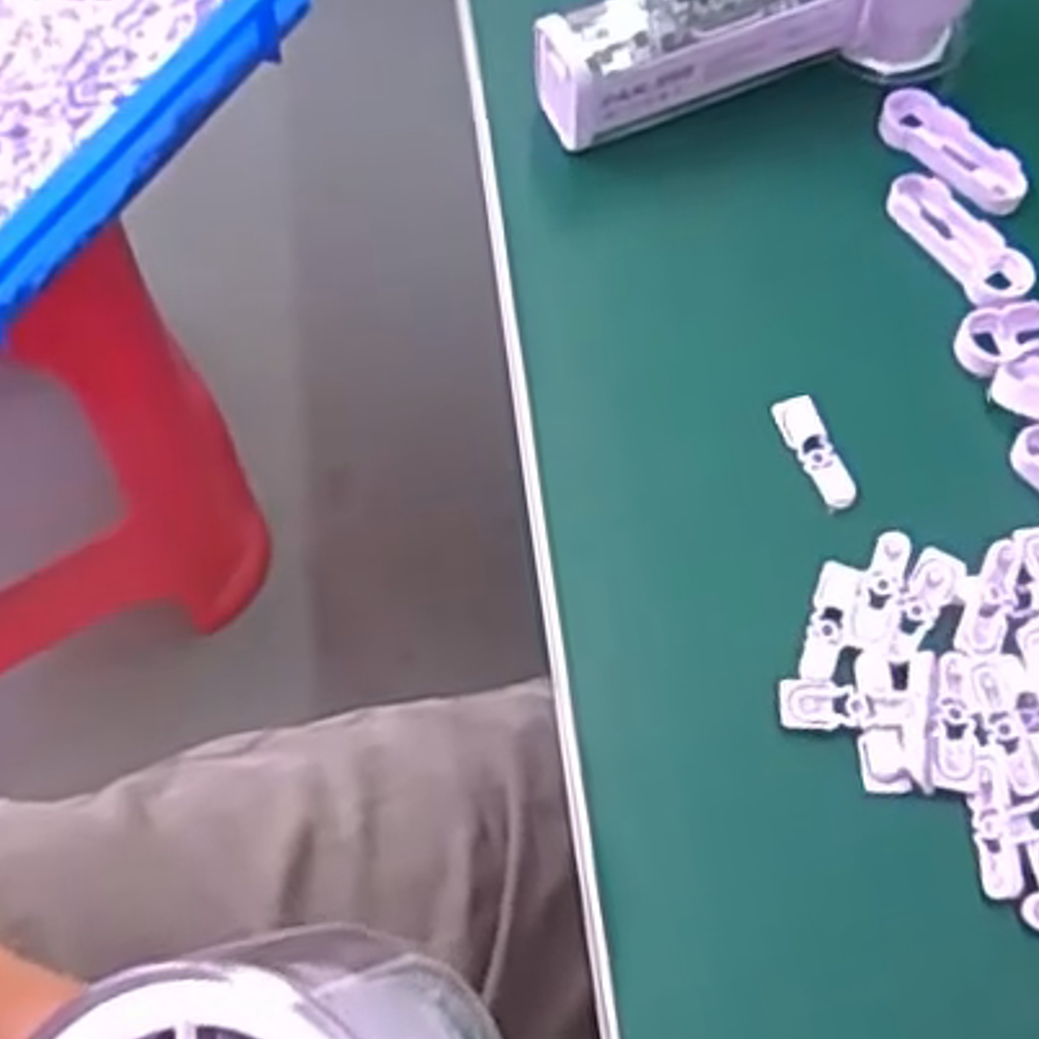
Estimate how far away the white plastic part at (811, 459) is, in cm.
40.5
